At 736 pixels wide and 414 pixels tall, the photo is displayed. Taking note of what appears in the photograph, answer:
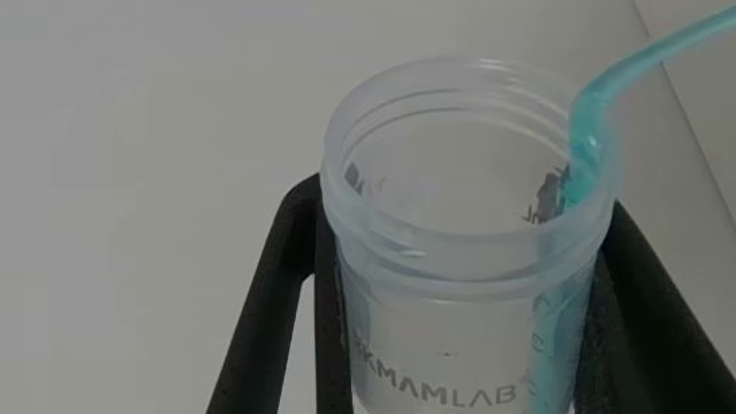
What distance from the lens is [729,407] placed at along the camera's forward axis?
8.3 centimetres

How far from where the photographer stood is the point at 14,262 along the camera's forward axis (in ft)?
1.073

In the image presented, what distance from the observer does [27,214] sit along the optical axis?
33.2 centimetres

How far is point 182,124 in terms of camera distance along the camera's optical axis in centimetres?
34.1

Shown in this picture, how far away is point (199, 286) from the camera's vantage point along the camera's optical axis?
1.071 ft

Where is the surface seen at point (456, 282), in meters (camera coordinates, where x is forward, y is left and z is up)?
(0.099, -0.010, -0.009)

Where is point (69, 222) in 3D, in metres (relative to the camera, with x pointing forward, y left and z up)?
(0.331, 0.113, -0.006)

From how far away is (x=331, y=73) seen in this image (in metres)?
0.345

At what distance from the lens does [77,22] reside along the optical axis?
0.350m

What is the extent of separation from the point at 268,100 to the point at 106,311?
0.332 feet

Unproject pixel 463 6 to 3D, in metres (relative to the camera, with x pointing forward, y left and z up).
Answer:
(0.353, -0.039, 0.081)

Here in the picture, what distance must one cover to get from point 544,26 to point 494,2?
0.074 feet

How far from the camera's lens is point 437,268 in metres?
0.099

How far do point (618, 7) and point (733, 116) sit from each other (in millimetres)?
64

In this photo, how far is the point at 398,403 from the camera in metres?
0.113
